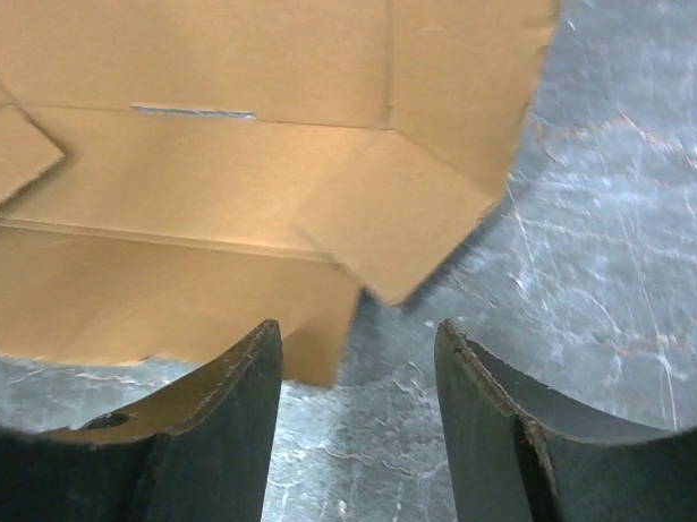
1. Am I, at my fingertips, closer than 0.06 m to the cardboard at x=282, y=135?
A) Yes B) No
B)
